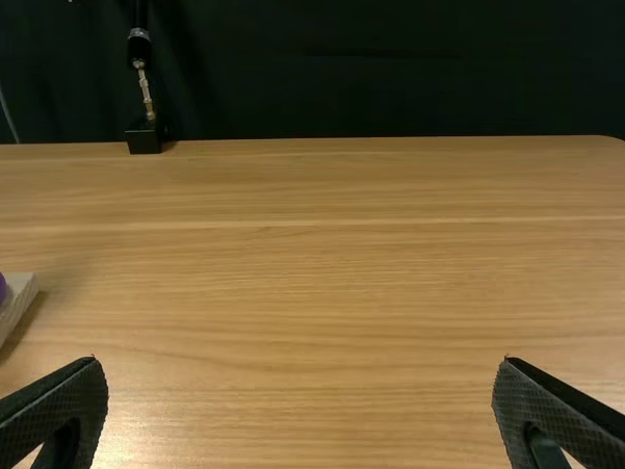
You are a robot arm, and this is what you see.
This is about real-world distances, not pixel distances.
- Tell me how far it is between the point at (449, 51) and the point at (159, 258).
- 53.6 cm.
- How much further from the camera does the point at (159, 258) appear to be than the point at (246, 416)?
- 12.8 cm.
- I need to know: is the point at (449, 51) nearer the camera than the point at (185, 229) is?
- Nope.
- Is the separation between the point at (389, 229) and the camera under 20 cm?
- Nope.
